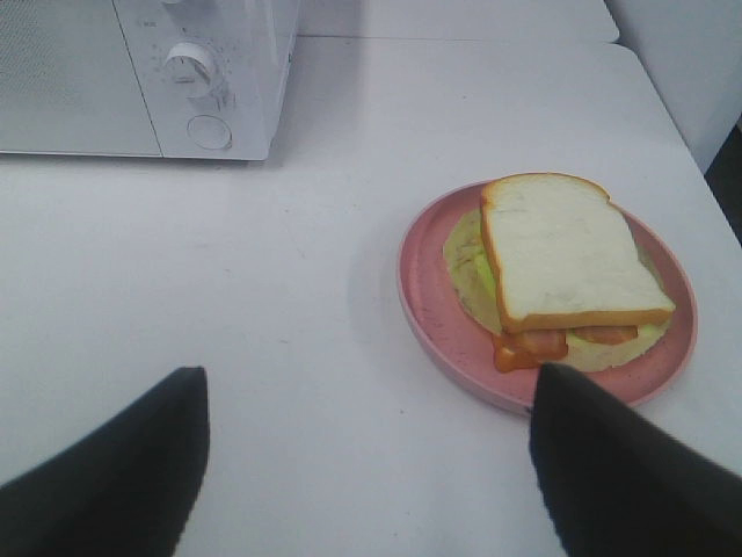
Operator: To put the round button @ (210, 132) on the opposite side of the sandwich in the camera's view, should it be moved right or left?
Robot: right
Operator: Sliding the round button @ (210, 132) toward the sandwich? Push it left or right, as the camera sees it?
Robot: right
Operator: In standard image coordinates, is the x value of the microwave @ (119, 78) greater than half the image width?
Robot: no
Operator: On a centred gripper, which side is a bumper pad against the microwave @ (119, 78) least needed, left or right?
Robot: right
